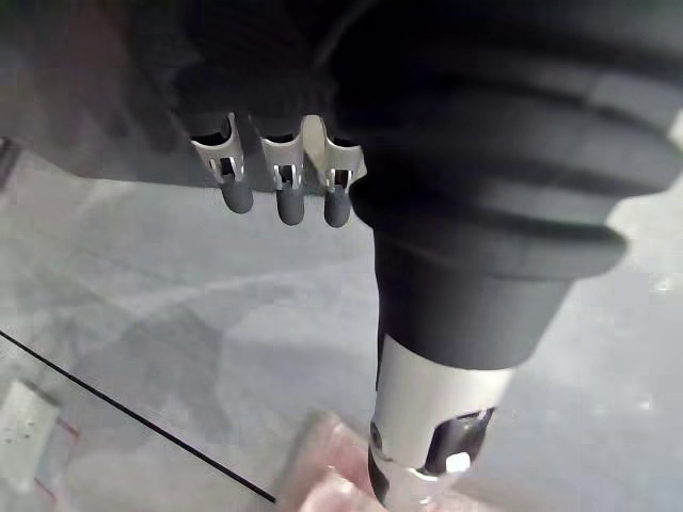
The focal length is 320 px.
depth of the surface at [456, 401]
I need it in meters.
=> It's 0.068 meters away.
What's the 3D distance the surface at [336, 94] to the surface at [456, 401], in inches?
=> It comes to 2.6 inches.
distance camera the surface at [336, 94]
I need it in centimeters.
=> Roughly 5.9 centimeters.
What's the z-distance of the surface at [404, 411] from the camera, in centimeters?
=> The camera is 7.6 centimeters from the surface at [404, 411].
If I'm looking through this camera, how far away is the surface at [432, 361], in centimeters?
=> Estimated at 6.5 centimeters.
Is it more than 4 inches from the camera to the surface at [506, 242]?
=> no
